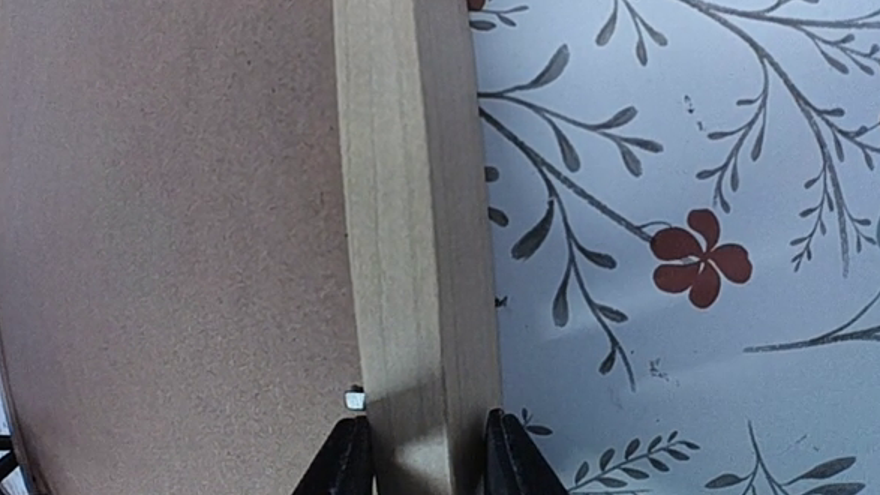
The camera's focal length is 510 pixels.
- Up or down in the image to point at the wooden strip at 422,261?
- up
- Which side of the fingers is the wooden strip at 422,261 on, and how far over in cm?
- left by 0.1 centimeters
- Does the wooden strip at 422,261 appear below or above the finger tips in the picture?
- above
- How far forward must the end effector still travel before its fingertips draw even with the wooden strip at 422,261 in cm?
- 0.7 centimeters
